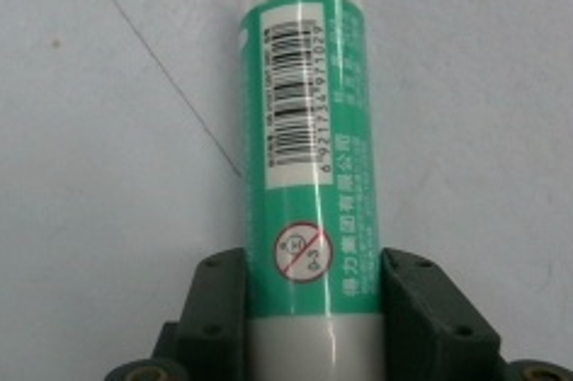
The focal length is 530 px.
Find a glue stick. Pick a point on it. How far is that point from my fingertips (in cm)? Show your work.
Where the fingertips would meet: at (307, 294), depth: about 11.2 cm
Glue stick: at (311, 222), depth: about 8.2 cm
Ahead = object depth - fingertip depth = 8.2 - 11.2 = -3.0 cm
Right of the fingertips: about -0.2 cm
Down from the fingertips: about -1.3 cm
Straight-line distance = sqrt(ahead^2 + right^2 + down^2) = sqrt((-3.0)^2 + (-0.2)^2 + (-1.3)^2) = 3.3 cm
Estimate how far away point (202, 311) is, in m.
0.076
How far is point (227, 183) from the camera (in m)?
0.117
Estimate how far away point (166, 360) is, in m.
0.071
